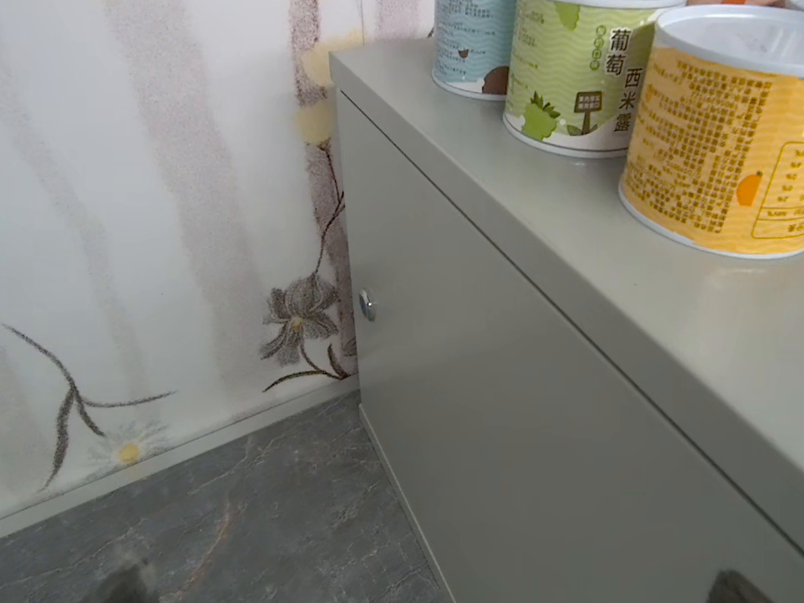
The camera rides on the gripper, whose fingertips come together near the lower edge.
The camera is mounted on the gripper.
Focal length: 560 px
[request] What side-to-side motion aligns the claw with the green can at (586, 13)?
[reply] Estimate: 6.9 centimetres to the right.
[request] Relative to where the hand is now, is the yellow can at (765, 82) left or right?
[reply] Confirmed: right.
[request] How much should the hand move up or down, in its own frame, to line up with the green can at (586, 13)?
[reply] Should be 7.3 centimetres up.
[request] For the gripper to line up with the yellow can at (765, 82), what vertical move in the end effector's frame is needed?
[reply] Approximately 5.9 centimetres up.
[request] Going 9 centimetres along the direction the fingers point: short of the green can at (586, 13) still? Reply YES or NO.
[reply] YES
